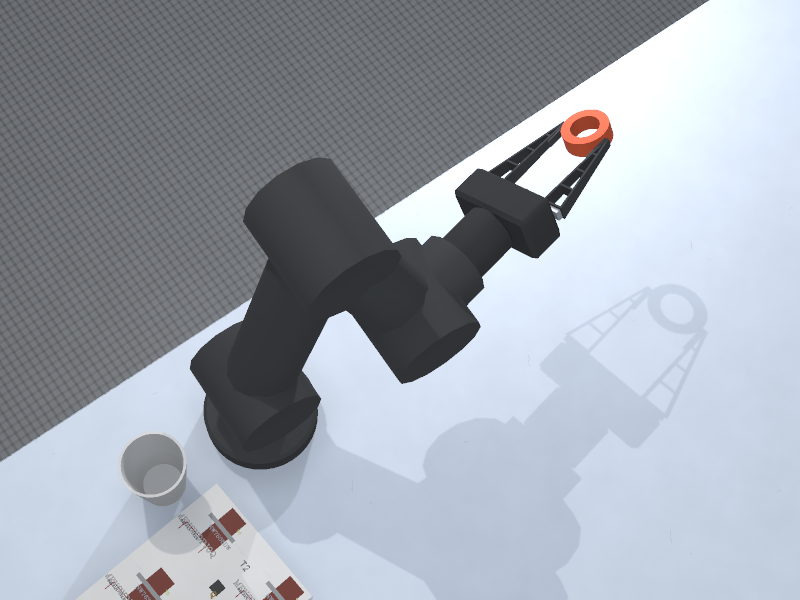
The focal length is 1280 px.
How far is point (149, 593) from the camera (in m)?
1.403
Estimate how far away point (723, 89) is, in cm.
167.9
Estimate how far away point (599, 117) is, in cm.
134.6
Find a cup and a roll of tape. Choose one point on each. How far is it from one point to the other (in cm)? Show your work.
Cup: pixel (154, 467), depth: about 146.1 cm
Roll of tape: pixel (582, 124), depth: about 136.3 cm
Gap in the image plane: about 60.7 cm
Depth gap = 146.1 - 136.3 = 9.8 cm
Distance = sqrt(gap in the image plane^2 + depth gap^2) = sqrt(60.7^2 + 9.8^2) = 61.5 cm
